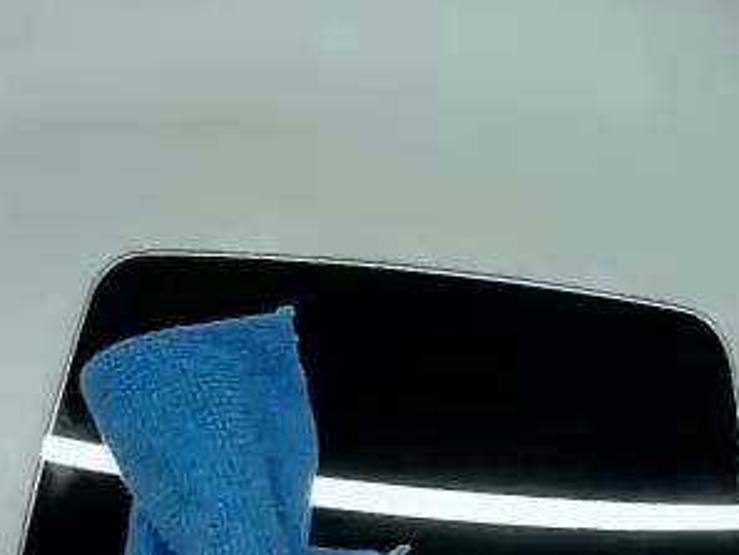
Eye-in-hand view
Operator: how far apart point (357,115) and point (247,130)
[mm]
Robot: 48
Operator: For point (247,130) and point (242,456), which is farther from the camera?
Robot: point (247,130)
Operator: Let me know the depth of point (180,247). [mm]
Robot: 182
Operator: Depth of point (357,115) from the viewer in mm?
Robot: 226
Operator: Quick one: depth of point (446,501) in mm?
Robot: 135
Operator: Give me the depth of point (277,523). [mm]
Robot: 99
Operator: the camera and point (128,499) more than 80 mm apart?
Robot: yes
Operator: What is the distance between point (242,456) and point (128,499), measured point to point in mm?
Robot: 53
